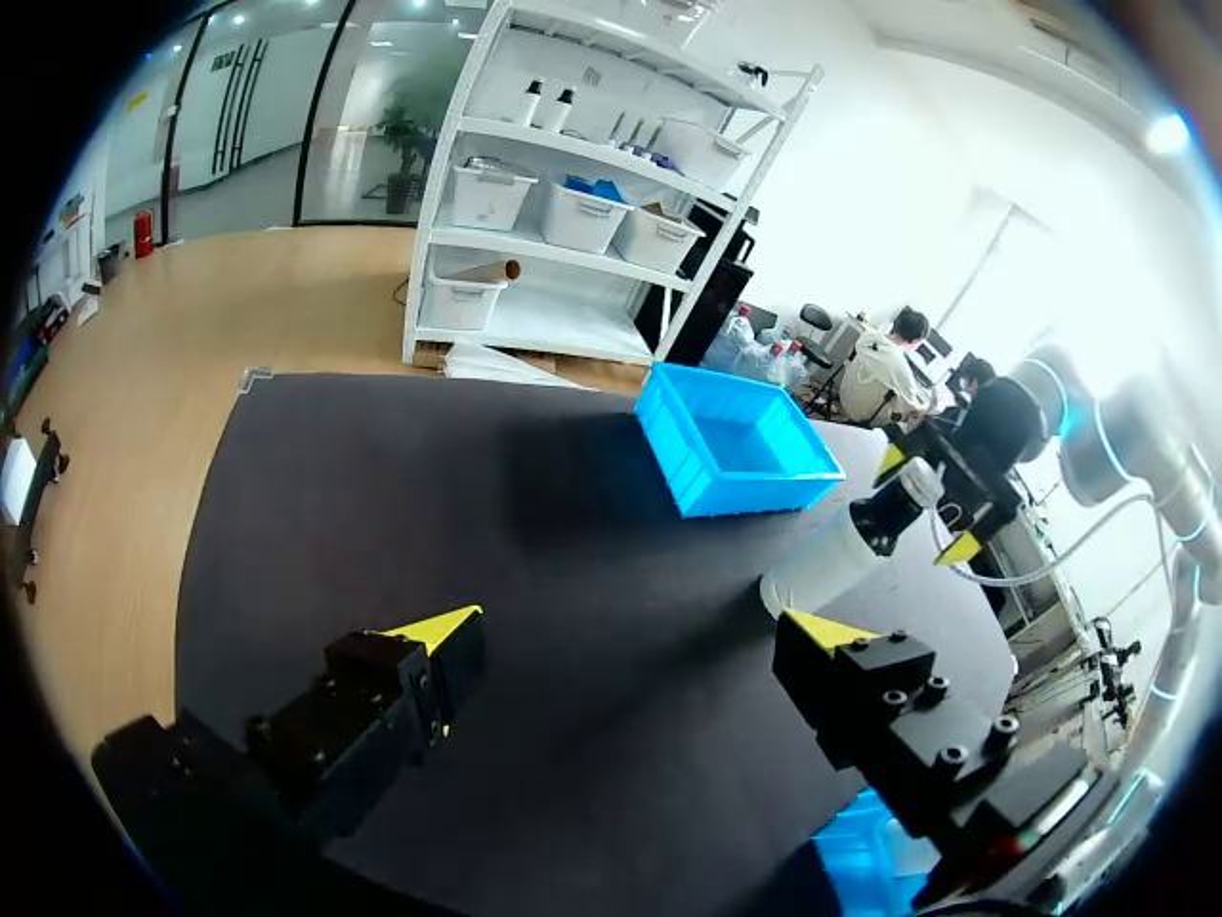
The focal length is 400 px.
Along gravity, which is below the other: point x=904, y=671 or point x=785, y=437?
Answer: point x=785, y=437
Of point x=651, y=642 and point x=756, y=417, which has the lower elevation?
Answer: point x=651, y=642
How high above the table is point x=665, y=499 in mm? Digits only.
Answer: 0
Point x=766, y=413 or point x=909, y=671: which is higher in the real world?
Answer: point x=909, y=671
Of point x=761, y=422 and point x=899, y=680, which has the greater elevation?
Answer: point x=899, y=680
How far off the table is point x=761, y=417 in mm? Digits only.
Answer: 27
